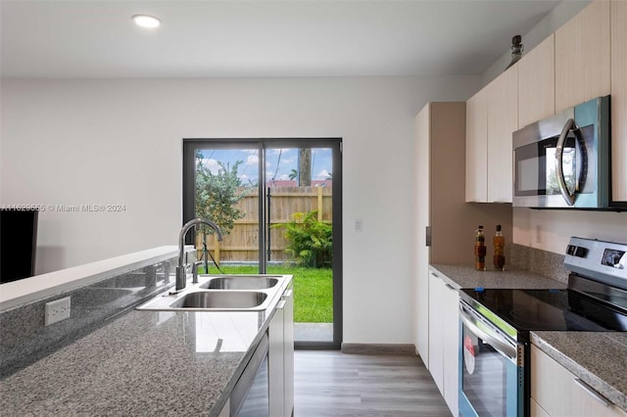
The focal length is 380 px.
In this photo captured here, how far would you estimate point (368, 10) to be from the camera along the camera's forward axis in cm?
226

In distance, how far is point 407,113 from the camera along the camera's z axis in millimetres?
3383

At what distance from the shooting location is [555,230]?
88.7 inches

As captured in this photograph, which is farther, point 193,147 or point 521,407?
point 193,147

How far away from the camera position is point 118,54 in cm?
292

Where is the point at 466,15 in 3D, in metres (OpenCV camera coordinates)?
(0.94, -1.18, 2.30)

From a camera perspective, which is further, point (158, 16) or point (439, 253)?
point (439, 253)

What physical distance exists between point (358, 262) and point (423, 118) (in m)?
1.36

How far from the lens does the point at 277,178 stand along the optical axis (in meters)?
3.52

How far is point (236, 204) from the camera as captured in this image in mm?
3557

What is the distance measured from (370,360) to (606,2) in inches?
111

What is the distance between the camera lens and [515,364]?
1391 millimetres

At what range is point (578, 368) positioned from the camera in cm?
107

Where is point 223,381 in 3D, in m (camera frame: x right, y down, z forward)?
(-0.23, 0.45, 0.98)

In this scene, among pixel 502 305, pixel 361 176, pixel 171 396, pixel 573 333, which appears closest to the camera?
pixel 171 396

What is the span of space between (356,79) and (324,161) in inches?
30.7

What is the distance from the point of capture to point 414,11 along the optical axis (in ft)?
7.42

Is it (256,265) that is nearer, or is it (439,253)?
(439,253)

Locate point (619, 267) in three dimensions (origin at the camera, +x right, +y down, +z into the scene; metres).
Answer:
(1.29, 0.25, 1.58)

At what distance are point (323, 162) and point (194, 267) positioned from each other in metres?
1.77

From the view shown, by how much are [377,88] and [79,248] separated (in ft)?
10.2

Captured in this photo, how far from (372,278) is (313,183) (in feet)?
3.35

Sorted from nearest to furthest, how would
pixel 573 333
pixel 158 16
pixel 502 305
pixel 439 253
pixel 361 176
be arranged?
pixel 573 333, pixel 502 305, pixel 158 16, pixel 439 253, pixel 361 176
